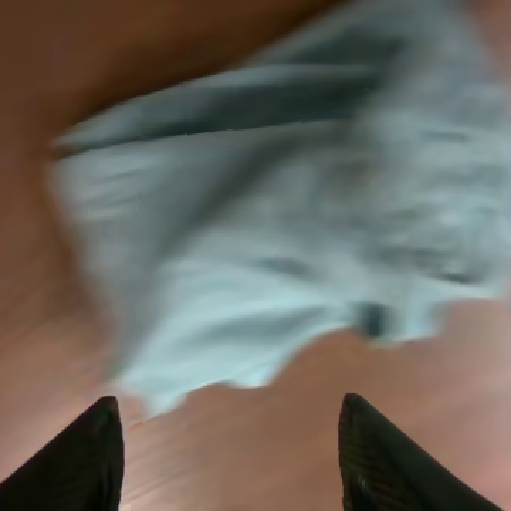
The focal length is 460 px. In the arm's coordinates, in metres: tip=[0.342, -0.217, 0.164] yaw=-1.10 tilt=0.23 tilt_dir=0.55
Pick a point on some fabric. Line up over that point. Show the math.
Fabric: pixel (278, 222)
Going straight down, the gripper lands at: (237, 256)
Error right in the picture ≈ 0.022 m
Error up in the picture ≈ 0.016 m
Picture right, in the arm's axes = (cos(yaw), sin(yaw)) = (cos(-1.10), sin(-1.10)) = (0.454, -0.891)
Picture up, in the arm's axes = (-sin(yaw), cos(yaw)) = (0.891, 0.454)
Move = error right * picture right + error up * picture up = 0.022 * (0.454, -0.891) + 0.016 * (0.891, 0.454) = (0.024, -0.012) m
Goal = tip + move = (0.342, -0.217) + (0.024, -0.012) = (0.366, -0.229) m
Distance to move = sqrt(0.024^2 + (-0.012)^2) = 0.027 m
Lined up before the move (within 0.02 m)? 0.027 >= 0.02, so no
